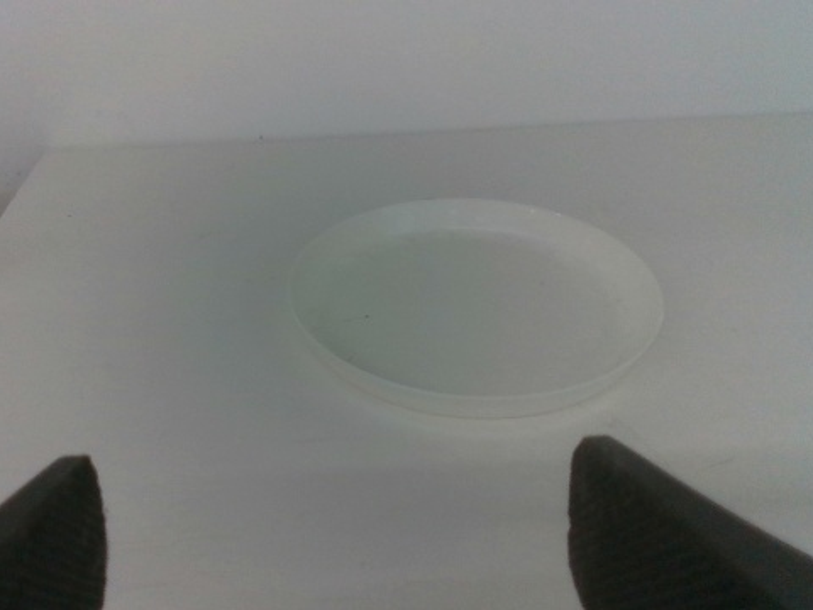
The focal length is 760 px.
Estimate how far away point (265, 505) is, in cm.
29.9
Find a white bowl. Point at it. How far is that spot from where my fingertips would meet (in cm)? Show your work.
Where the fingertips would meet: at (350, 493), depth ≈ 11.9 cm
White bowl: at (478, 307), depth ≈ 40.6 cm
Forward = object depth - fingertip depth = 40.6 - 11.9 = 28.7 cm
Right of the fingertips ≈ 7.7 cm
Down from the fingertips ≈ -2.9 cm
Straight-line distance = sqrt(forward^2 + right^2 + down^2) = sqrt(28.7^2 + 7.7^2 + (-2.9)^2) = 29.9 cm
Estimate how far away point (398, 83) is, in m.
0.608
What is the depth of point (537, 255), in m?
0.449
